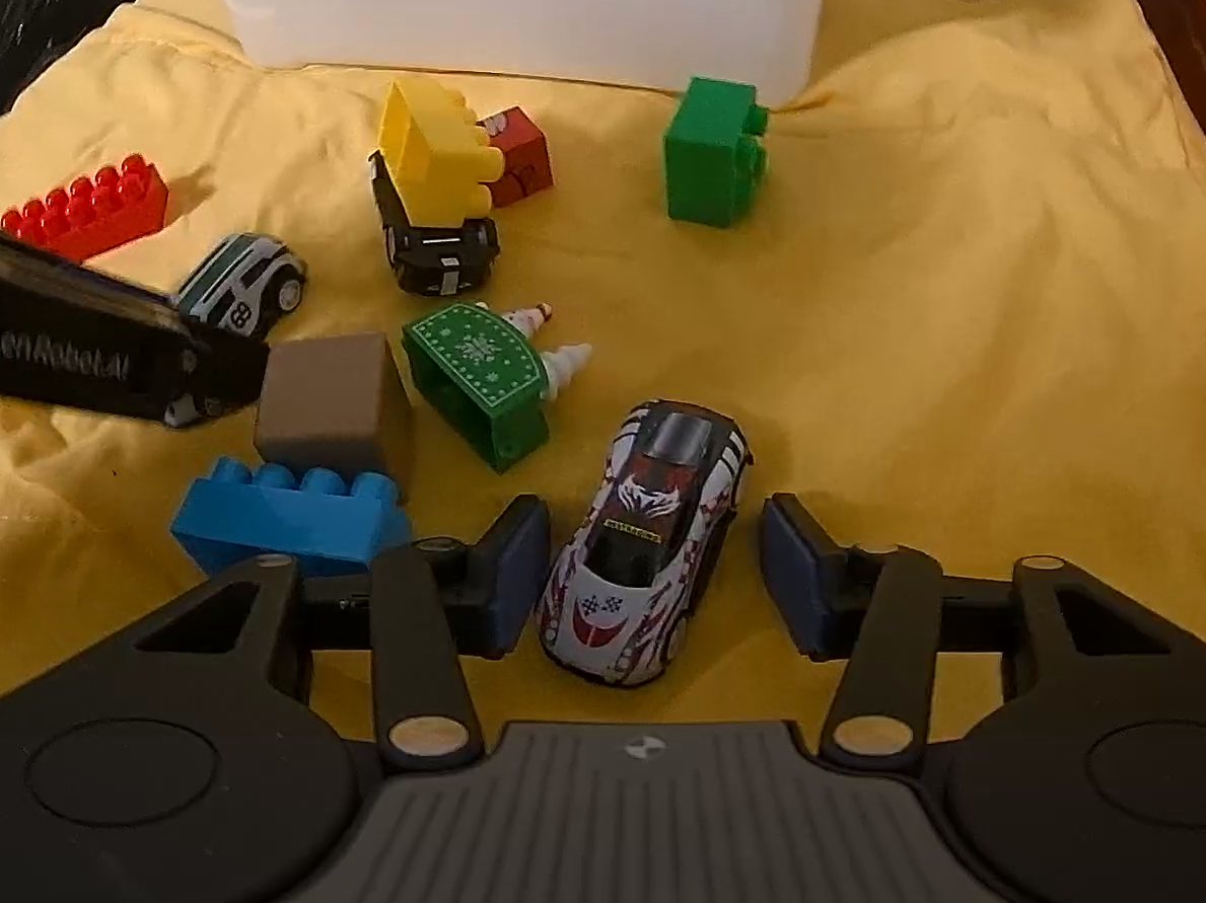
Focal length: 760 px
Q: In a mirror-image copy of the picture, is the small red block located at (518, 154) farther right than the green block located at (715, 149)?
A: yes
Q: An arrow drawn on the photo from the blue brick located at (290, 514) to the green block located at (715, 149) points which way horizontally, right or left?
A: right
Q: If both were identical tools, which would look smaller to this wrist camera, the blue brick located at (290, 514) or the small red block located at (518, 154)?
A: the small red block
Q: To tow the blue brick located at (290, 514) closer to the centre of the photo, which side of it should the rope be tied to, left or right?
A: right
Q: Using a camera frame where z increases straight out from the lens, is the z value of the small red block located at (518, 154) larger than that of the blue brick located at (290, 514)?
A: yes
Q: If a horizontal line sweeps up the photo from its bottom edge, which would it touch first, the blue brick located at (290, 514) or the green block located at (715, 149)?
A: the blue brick
